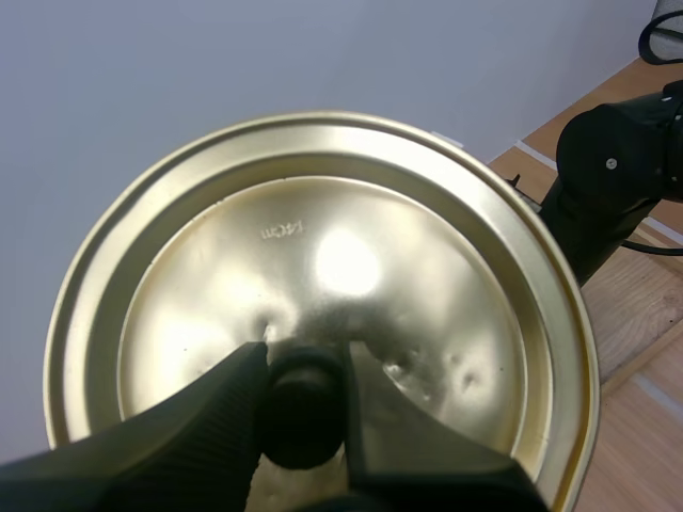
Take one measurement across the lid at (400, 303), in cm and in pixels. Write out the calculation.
Real span ≈ 15.7 cm
Edges: (73, 262), (589, 328)
Apparent span = √((589 − 73)² + (328 − 262)²) = 520 px
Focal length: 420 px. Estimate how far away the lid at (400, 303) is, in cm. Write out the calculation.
Distance = focal length × real span ÷ apparent span = 420 × 15.7 ÷ 520 = 12.7 cm
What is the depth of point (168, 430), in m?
0.07
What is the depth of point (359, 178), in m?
0.13
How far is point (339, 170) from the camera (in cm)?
13.2
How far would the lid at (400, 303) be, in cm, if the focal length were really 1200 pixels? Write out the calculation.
Distance = focal length × real span ÷ apparent span = 1200 × 15.7 ÷ 520 = 36.2 cm
